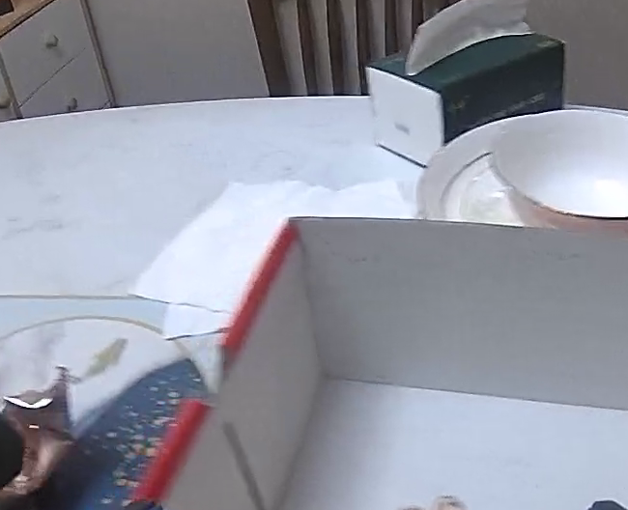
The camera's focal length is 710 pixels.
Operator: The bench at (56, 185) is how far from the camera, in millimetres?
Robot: 644 mm
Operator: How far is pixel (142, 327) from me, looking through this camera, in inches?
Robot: 18.1 in
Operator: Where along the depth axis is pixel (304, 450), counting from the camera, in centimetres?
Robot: 35.6 cm
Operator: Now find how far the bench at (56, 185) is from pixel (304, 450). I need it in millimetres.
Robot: 408 mm
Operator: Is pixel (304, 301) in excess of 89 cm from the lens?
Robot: No
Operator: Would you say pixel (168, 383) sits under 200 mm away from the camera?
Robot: No
